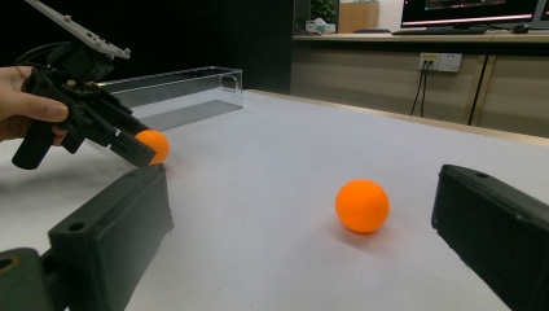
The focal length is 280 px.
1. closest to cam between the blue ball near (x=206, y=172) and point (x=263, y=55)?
I can't answer that: there isn't a blue ball in the photo.
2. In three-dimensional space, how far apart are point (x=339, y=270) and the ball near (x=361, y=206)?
Somewhere around 4.5 cm.
